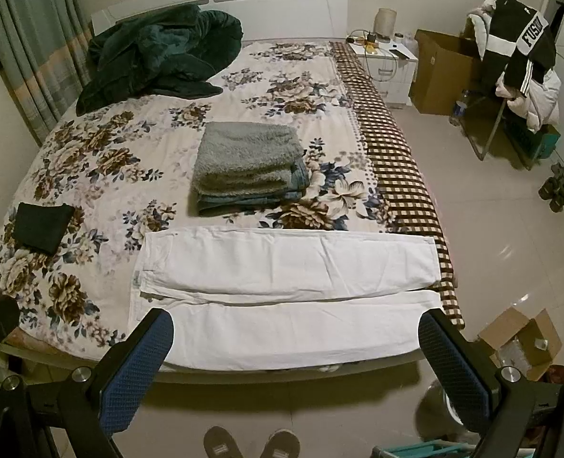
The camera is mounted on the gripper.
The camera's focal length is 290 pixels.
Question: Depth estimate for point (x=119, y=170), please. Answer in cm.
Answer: approximately 102 cm

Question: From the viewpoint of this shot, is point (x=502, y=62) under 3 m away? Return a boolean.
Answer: true

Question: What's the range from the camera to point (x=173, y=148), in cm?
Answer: approximately 107 cm

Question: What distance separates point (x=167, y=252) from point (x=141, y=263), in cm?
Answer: approximately 9 cm

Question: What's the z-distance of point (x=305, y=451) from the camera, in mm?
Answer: approximately 875 mm

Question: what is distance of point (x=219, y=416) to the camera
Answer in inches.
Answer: approximately 38 in

